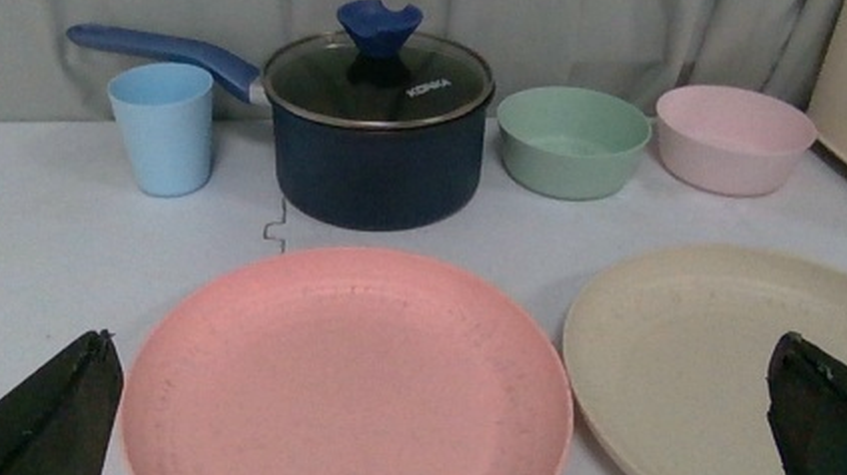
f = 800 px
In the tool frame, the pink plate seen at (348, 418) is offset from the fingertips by 1.2 cm to the left, 25.4 cm down and 22.2 cm forward.
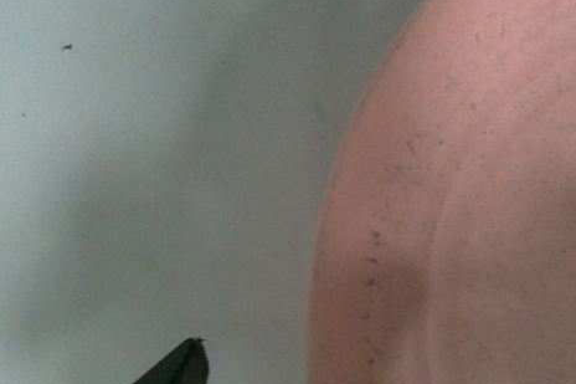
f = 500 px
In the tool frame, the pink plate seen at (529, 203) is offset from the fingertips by 4.3 cm to the right, 1.1 cm up and 4.2 cm forward.
